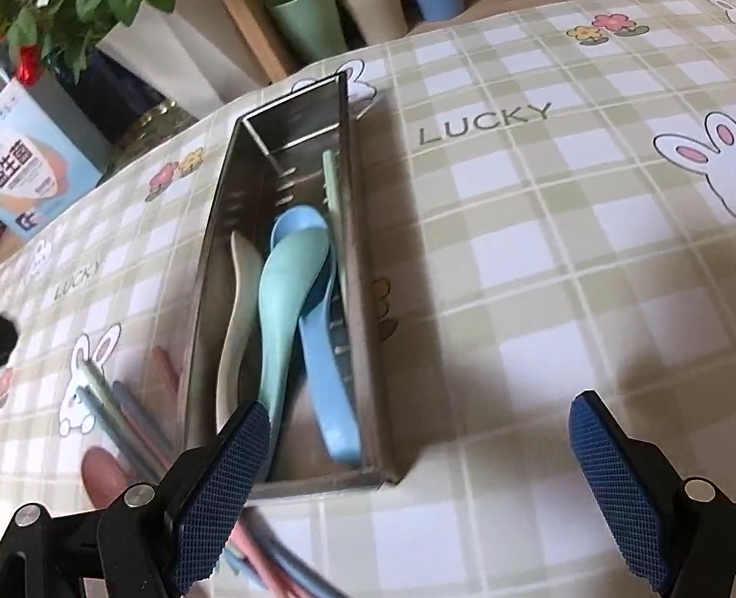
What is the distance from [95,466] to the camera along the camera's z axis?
0.216 metres

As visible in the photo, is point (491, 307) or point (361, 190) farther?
point (361, 190)

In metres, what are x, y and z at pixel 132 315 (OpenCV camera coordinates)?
(-0.185, 0.013, 0.308)

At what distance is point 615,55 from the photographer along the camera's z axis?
26.5 cm

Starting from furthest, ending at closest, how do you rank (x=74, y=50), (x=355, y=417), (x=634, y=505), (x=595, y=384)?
(x=74, y=50) → (x=355, y=417) → (x=595, y=384) → (x=634, y=505)

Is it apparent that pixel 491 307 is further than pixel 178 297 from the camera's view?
No

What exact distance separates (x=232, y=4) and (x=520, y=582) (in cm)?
47.3

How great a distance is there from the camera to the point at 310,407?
0.206m

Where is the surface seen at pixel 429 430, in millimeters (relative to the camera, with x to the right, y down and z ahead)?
(25, 55, 177)

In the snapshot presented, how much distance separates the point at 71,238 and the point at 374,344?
1.563ft

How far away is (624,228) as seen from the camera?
18.9 centimetres

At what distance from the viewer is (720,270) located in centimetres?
15.6

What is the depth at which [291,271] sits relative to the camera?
0.220m

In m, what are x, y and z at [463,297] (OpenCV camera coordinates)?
(0.045, 0.000, 0.204)

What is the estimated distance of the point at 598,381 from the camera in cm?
15.7

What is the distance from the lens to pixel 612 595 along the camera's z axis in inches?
4.43

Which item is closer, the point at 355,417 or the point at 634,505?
the point at 634,505

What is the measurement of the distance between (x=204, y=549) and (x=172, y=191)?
0.382m

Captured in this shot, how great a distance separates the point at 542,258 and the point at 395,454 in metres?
0.114

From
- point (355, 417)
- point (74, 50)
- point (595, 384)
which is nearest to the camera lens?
point (595, 384)

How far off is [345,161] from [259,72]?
1.020 ft

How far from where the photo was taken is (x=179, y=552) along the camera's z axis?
6.5 centimetres

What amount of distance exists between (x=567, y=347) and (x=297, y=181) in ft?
0.725
